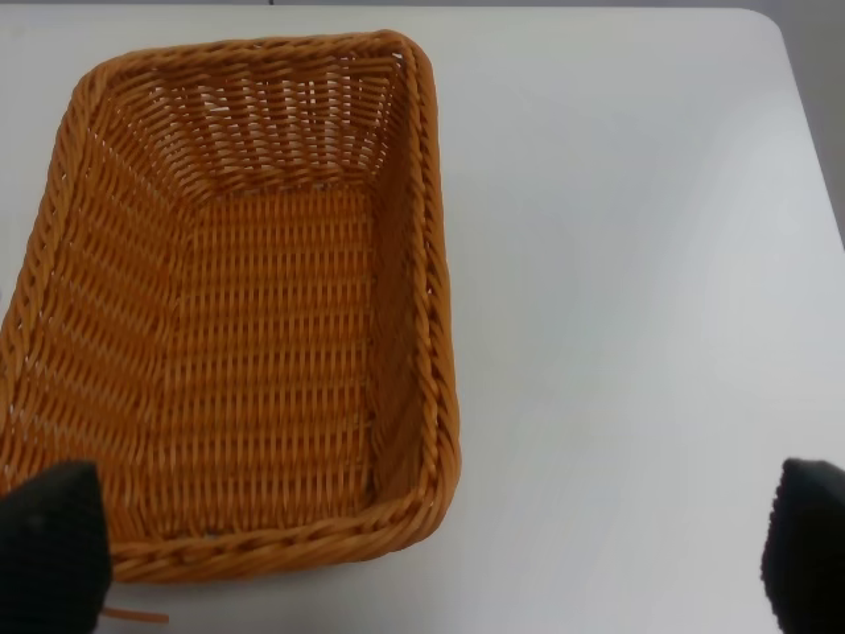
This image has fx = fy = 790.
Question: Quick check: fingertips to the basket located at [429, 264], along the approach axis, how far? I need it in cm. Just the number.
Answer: 21.2

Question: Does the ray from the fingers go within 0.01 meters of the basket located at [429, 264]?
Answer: No

